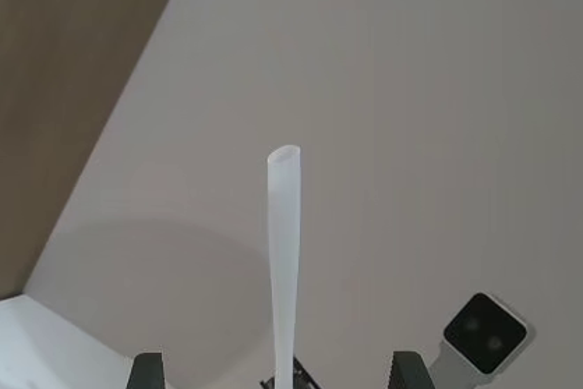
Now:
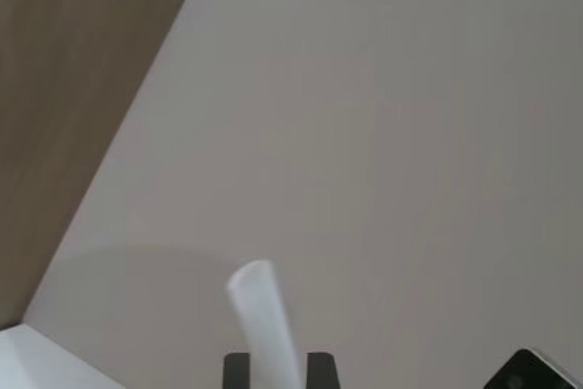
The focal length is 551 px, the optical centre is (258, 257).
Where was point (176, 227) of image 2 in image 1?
[170, 200]
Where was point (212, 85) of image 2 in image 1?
[204, 63]
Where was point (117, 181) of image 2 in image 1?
[114, 156]
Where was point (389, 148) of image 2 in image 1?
[374, 123]
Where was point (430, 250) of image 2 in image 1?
[412, 221]
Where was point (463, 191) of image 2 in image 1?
[444, 164]
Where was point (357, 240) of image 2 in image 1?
[343, 211]
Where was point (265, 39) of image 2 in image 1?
[255, 18]
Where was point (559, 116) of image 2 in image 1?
[536, 91]
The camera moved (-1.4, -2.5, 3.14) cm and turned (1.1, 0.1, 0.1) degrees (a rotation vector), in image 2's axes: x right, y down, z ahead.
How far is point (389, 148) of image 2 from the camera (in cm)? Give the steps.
Same point in image 1: (374, 123)
Lens distortion: small
Without the rotation = (374, 123) rotated by (-1.1, -0.1, -0.1) degrees = (372, 134)
Shift in x = 372 - 389 = -17 px
Pixels from centre = 372 - 258 = 114 px
Depth = (focal length * move right - pixels from centre * move ahead) / shift = (551 * (-1.4) - 114 * 3.14) / (-17) = (-771.4 - 357.96) / (-17) = -1129.36 / (-17) = 66.4 cm
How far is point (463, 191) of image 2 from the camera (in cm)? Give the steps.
Same point in image 1: (444, 164)
Lens distortion: small
Without the rotation = (444, 164) rotated by (-1.1, -0.1, -0.1) degrees = (442, 175)
Shift in x = 442 - 463 = -21 px
Pixels from centre = 442 - 258 = 184 px
Depth = (focal length * move right - pixels from centre * move ahead) / shift = (551 * (-1.4) - 184 * 3.14) / (-21) = (-771.4 - 577.76) / (-21) = -1349.16 / (-21) = 64.2 cm
